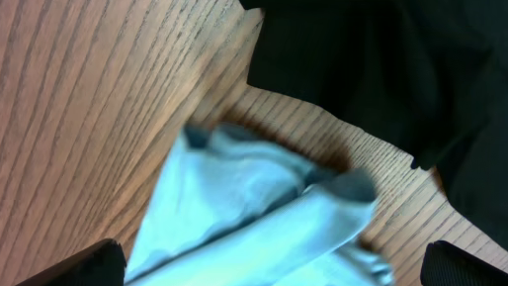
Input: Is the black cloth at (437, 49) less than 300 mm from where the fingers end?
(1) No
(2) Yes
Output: (2)
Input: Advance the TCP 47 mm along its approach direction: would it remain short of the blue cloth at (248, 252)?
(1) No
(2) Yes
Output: (2)
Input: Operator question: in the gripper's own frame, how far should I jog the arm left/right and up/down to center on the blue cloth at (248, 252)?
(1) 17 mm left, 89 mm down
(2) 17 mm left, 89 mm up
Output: (1)
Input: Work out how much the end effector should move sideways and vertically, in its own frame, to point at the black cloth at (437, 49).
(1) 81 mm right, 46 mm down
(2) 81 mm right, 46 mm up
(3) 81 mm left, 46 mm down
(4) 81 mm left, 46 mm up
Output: (2)
